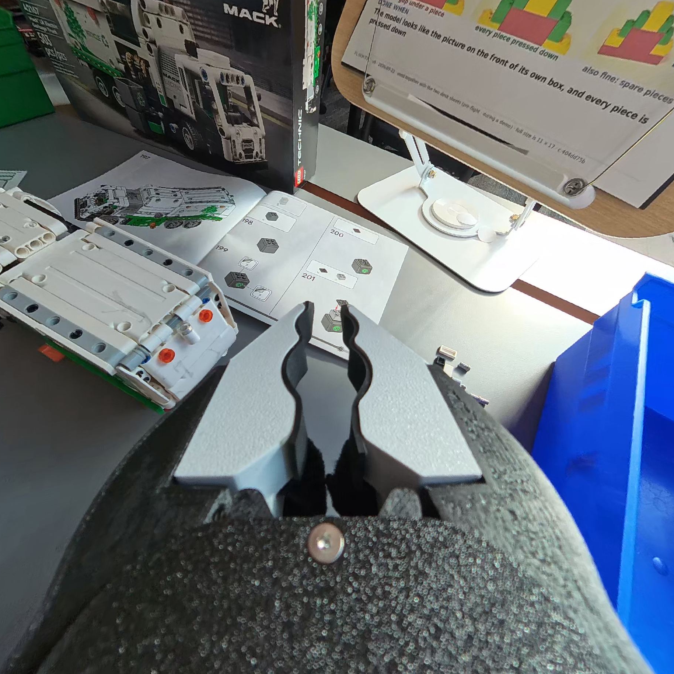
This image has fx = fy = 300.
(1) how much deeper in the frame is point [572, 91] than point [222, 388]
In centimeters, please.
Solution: 12.7
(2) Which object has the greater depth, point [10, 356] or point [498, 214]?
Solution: point [498, 214]
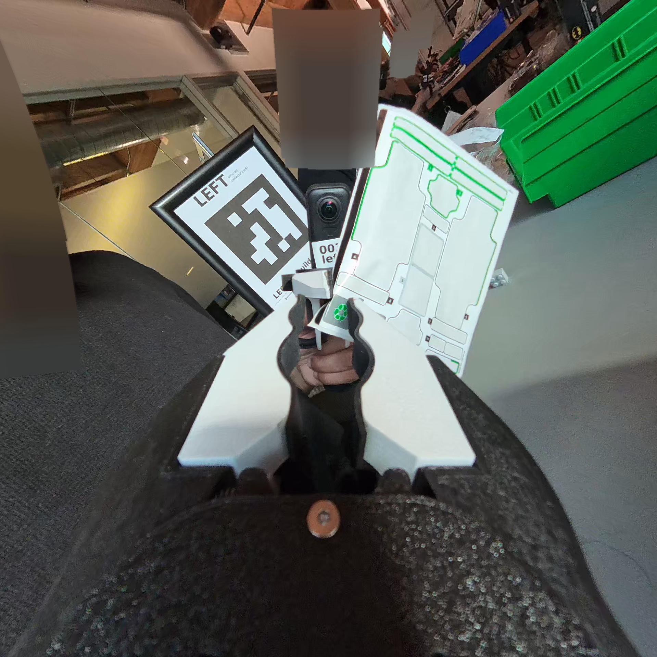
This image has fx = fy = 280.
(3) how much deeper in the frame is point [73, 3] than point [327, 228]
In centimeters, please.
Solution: 172.6
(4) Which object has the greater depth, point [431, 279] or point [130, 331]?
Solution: point [130, 331]
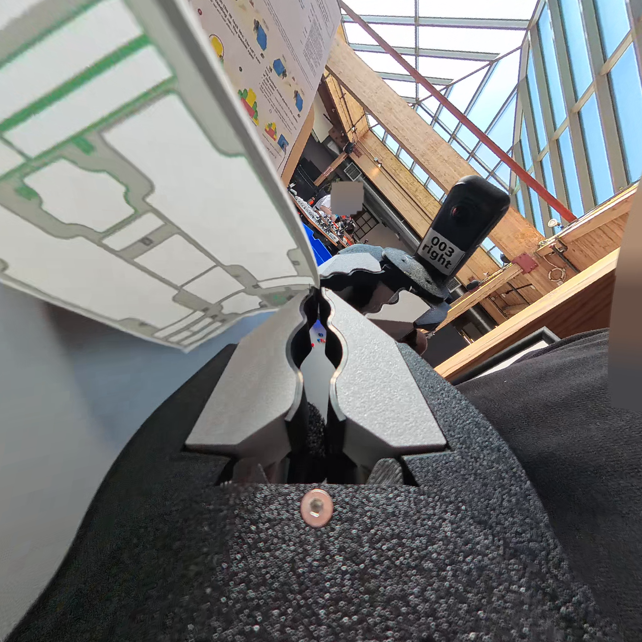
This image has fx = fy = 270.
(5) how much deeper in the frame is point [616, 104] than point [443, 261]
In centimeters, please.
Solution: 359.5
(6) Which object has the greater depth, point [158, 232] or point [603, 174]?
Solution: point [603, 174]
